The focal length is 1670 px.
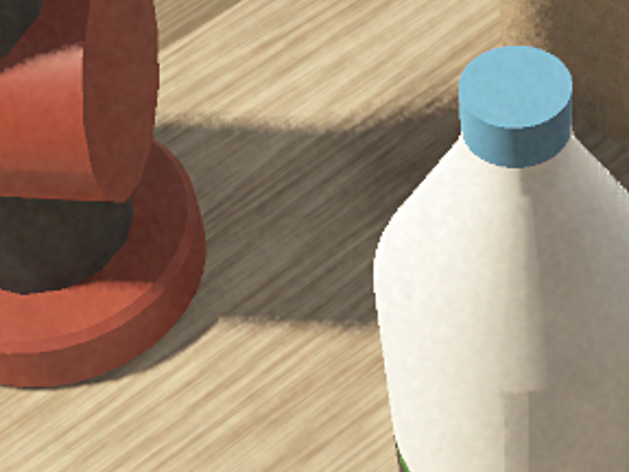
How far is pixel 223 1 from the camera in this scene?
2.254 m

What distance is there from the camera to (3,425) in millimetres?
765

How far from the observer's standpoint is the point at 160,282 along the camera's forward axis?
0.763 meters

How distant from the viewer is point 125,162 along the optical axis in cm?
71.1
